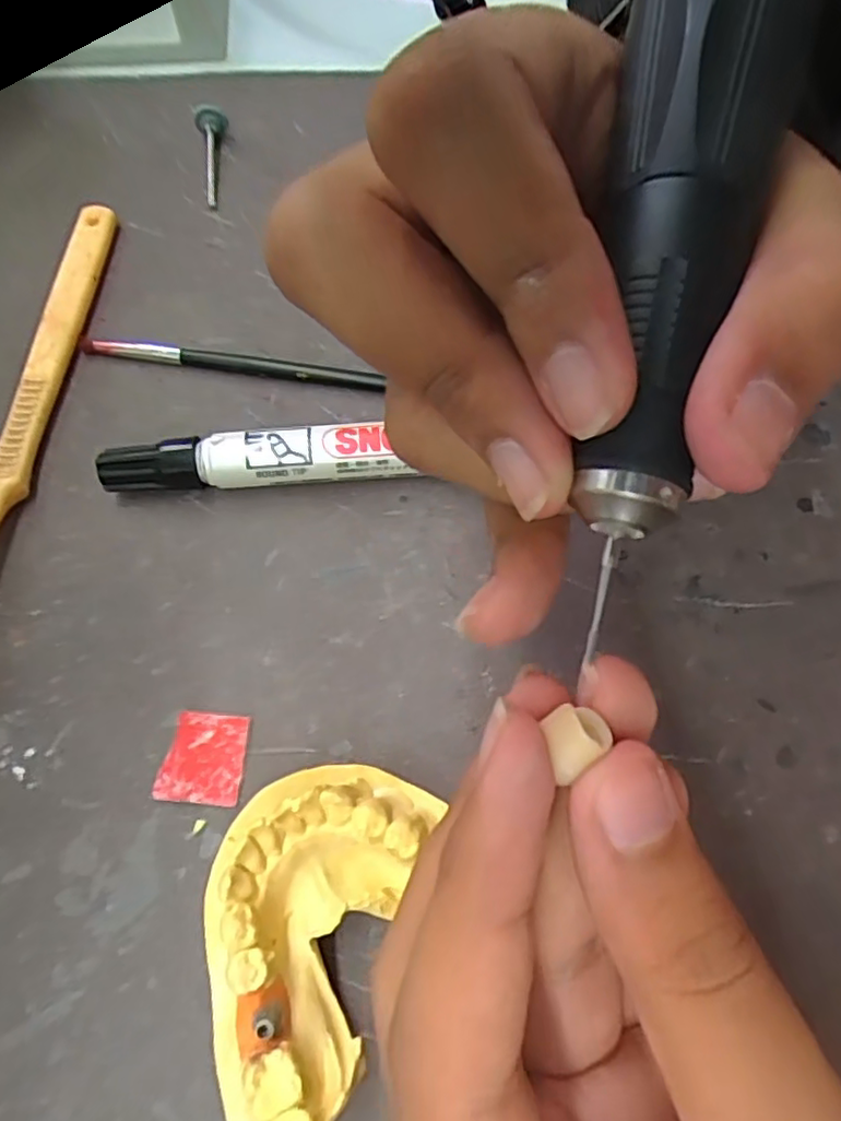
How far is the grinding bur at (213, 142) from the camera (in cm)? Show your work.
Endpoints: (211, 107), (211, 210)
Actual span ≈ 3.6 cm
Span in the image = 210 - 107 = 103 px
Focal length ≈ 680 px
Depth = focal length × actual span / span in the image = 680 × 3.6 / 103 = 23.8 cm
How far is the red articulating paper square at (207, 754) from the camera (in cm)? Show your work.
Endpoints: (207, 712), (195, 805)
Actual span ≈ 2.2 cm
Span in the image = √((207 - 195)² + (805 - 712)²) = 94 px
Depth = focal length × actual span / span in the image = 680 × 2.2 / 94 = 15.9 cm
